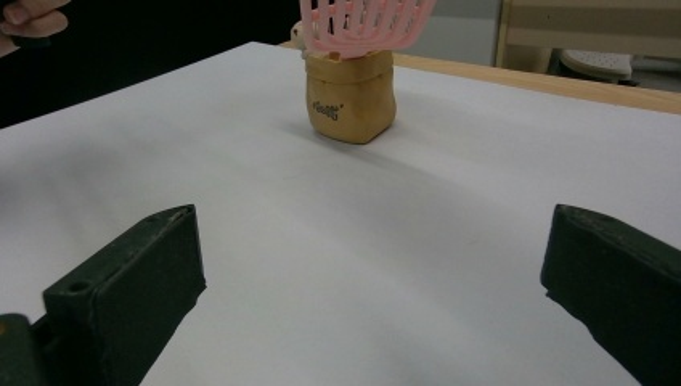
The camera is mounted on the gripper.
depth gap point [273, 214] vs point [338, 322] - 8 centimetres
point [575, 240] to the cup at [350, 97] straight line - 23 centimetres
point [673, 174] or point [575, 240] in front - point [575, 240]
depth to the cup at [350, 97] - 29 centimetres
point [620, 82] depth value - 152 centimetres
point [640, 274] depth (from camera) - 6 centimetres
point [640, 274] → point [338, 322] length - 14 centimetres
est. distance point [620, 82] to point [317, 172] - 182 centimetres
